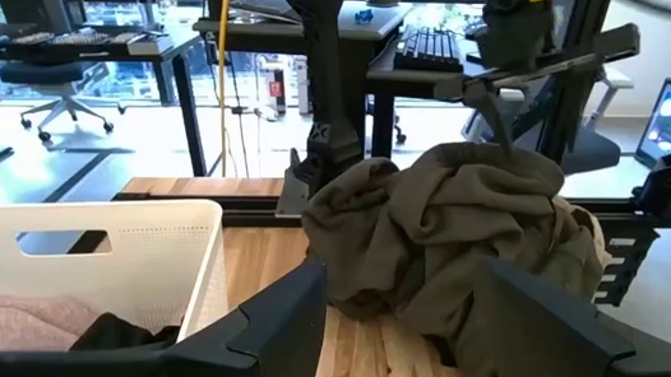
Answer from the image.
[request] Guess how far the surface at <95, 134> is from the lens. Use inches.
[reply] 116.9 in.
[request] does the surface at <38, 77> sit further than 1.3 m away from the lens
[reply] yes
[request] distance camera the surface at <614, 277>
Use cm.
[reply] About 86.1 cm.
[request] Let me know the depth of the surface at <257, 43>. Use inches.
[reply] The depth is 46.9 in.
